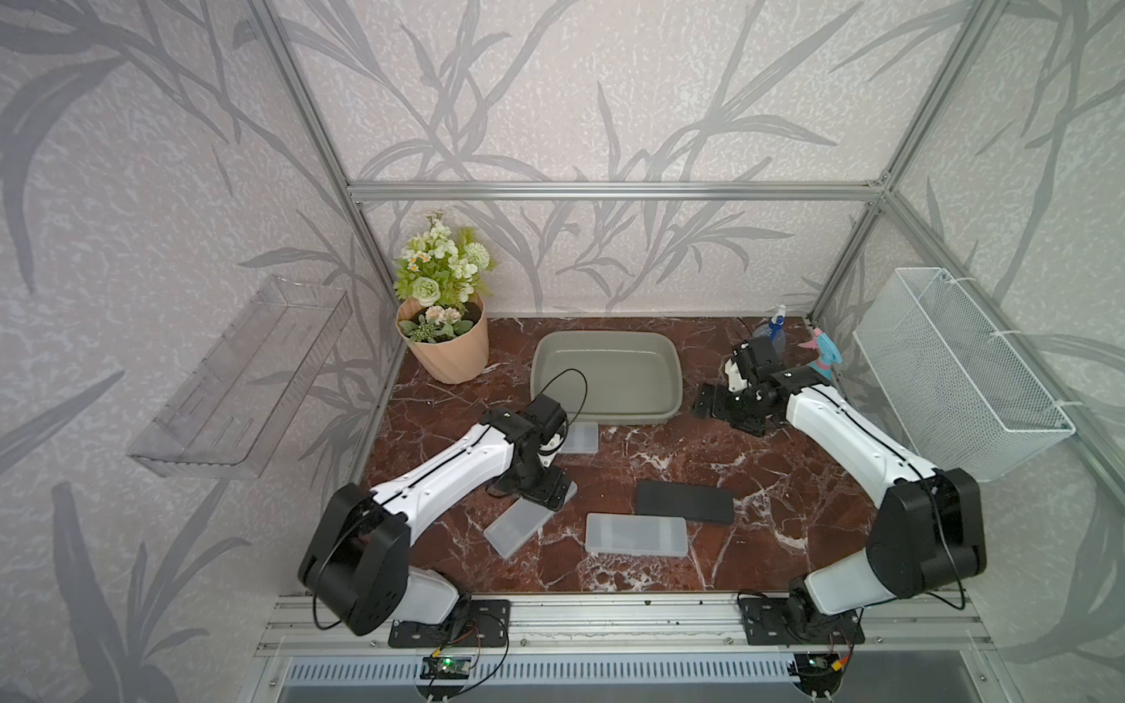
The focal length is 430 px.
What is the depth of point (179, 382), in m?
0.596
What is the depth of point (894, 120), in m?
0.871
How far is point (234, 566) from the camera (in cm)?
68.4
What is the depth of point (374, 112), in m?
0.853
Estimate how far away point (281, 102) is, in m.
0.785
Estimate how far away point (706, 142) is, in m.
0.907
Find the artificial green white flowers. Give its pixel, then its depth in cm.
(439, 273), 91.9 cm
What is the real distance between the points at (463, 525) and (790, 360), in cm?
89.2
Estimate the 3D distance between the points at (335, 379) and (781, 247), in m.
1.121
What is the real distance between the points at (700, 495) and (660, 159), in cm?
72.1
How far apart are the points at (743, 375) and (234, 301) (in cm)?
83.5
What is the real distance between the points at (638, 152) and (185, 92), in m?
0.745
